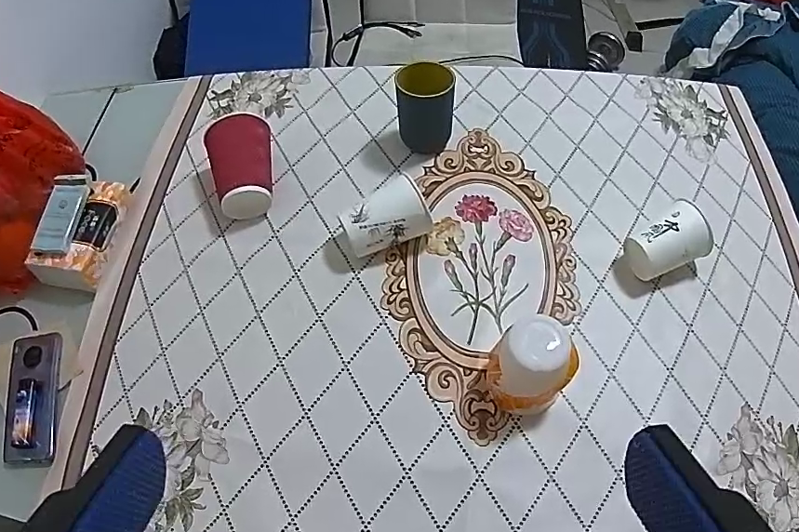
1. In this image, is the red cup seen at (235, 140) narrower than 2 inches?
no
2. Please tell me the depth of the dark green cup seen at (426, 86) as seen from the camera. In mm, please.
It's about 680 millimetres away.
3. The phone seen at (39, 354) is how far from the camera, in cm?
It's 57.8 centimetres away.
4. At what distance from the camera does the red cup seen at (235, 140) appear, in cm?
I'd estimate 65.2 centimetres.
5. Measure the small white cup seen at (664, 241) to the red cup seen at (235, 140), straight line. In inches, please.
About 19.9 inches.
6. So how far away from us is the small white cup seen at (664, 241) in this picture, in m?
The small white cup seen at (664, 241) sits about 0.569 metres away.
